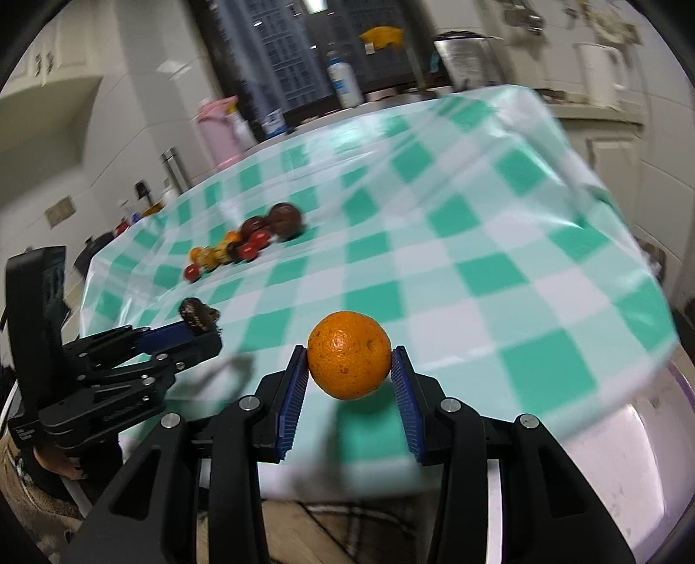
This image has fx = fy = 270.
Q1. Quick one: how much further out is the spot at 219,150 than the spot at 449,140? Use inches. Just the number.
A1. 20.3

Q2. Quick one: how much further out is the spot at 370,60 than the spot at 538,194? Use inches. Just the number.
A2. 25.7

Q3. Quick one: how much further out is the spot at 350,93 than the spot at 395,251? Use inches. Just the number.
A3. 24.5

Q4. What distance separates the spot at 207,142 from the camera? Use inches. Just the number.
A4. 31.4

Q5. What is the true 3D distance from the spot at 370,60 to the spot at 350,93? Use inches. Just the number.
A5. 8.9

